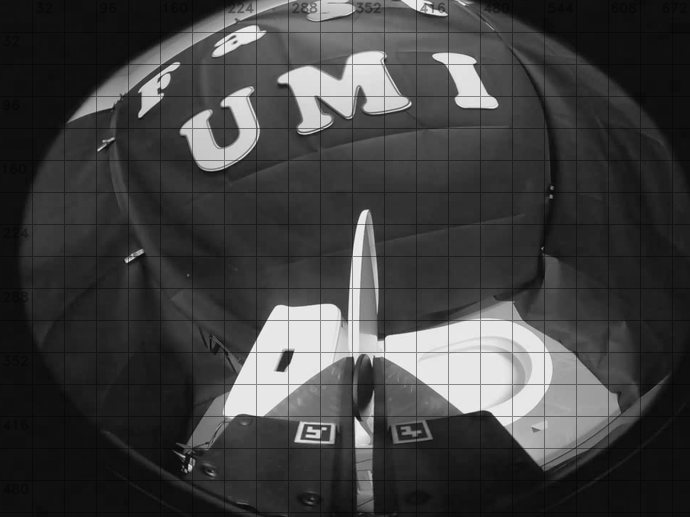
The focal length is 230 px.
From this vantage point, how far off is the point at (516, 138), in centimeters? 58.3 cm
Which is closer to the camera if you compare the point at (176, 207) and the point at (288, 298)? the point at (176, 207)
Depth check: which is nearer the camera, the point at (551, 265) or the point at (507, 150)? the point at (507, 150)
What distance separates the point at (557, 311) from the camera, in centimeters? 81.1 cm
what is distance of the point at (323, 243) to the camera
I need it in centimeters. 89.4 cm
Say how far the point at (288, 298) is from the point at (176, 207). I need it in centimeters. 72.5 cm
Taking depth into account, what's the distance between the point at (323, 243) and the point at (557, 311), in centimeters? 129.2 cm
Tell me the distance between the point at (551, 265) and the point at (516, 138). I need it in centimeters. 75.2 cm
